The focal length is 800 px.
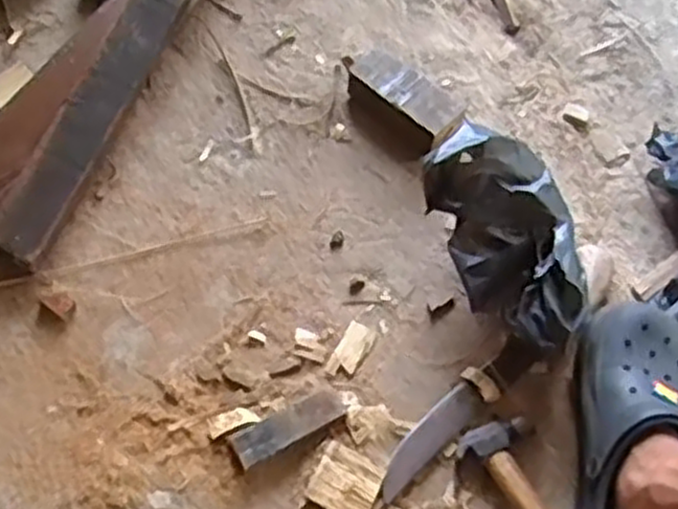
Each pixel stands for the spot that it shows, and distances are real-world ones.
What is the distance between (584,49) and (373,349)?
50.7 cm

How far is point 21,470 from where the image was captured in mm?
760

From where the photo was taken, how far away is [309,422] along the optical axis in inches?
29.92

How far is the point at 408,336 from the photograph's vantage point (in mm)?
826

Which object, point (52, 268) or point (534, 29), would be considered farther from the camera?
point (534, 29)

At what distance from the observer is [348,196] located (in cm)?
90.2

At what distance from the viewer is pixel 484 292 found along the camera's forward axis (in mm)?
743

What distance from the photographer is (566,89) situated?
3.331ft

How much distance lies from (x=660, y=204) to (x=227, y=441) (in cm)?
56.2

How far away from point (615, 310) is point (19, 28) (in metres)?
0.77

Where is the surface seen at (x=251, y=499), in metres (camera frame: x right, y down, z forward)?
(-0.081, 0.228, 0.746)

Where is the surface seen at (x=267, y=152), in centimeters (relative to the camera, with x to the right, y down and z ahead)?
(-8.2, -11.7, 92.1)

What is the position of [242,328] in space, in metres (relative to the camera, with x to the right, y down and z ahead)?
(-0.100, 0.076, 0.826)

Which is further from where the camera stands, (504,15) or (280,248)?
(504,15)

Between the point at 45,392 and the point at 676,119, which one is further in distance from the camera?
the point at 676,119

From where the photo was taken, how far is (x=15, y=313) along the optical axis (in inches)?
32.48

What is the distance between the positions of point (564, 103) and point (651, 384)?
1.319ft

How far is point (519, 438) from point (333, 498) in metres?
0.18

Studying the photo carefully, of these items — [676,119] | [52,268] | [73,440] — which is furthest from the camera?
[676,119]

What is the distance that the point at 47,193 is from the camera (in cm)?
83.4

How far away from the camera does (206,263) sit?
33.79 inches

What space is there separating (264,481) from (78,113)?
44.0 centimetres

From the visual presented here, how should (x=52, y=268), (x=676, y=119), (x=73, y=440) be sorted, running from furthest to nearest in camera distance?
(x=676, y=119)
(x=52, y=268)
(x=73, y=440)
